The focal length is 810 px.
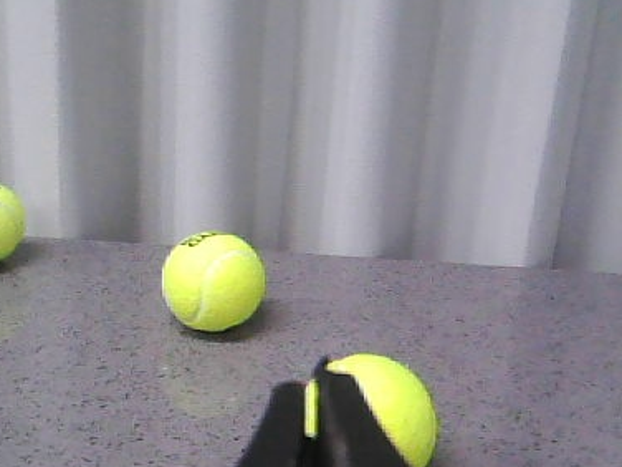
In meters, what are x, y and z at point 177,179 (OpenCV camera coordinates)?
(-0.113, -0.046, 0.688)

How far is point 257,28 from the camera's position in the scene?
2.132ft

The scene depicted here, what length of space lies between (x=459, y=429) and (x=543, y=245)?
0.29 metres

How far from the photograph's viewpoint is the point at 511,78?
65.6cm

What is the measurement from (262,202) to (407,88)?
160 mm

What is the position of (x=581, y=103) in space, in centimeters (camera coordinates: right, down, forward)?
(22.6, -10.9, 68.3)

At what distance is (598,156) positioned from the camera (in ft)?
2.28

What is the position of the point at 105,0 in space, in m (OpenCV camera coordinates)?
(-0.162, -0.183, 0.636)

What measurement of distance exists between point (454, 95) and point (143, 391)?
1.182 ft

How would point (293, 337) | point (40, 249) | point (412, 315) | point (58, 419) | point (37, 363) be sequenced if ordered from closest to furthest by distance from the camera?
1. point (58, 419)
2. point (37, 363)
3. point (293, 337)
4. point (412, 315)
5. point (40, 249)

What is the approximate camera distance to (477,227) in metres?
0.71

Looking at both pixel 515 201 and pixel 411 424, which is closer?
pixel 411 424

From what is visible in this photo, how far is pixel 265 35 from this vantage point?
0.66m

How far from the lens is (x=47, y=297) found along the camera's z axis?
0.58 meters

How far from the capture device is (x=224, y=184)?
26.80 inches

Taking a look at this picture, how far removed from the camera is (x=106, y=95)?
0.66 meters

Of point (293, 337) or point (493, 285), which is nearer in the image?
point (293, 337)

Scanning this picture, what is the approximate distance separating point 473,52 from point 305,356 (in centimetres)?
29.5

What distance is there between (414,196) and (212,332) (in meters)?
0.24

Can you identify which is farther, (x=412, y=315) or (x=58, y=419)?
(x=412, y=315)

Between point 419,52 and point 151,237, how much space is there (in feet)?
0.93

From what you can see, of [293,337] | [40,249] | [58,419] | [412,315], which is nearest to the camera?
[58,419]

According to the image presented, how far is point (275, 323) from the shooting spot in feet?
1.86
